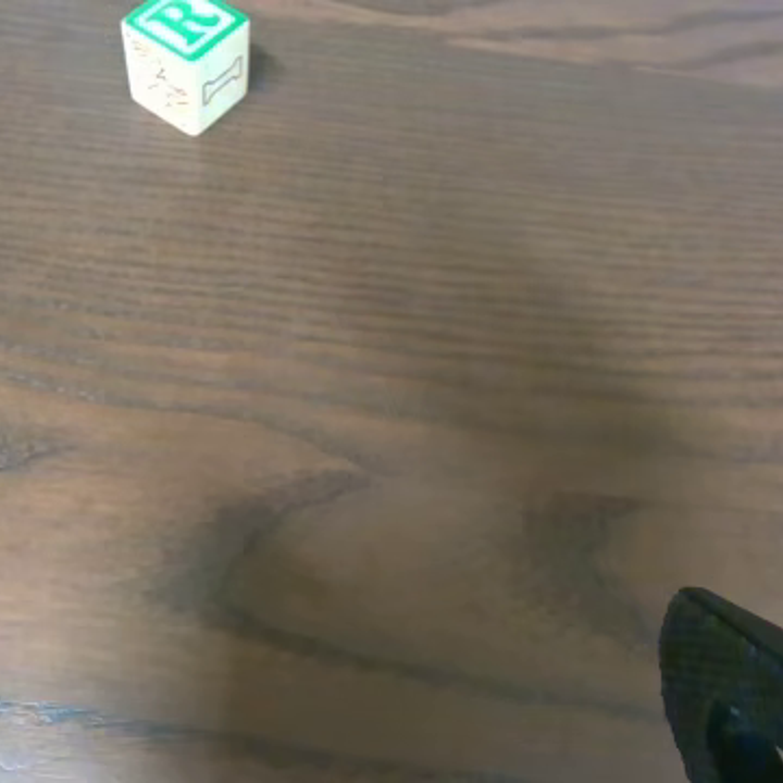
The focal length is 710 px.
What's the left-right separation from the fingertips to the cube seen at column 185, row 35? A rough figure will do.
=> 4 centimetres to the left
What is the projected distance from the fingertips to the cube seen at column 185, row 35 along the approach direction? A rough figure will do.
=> 17 centimetres
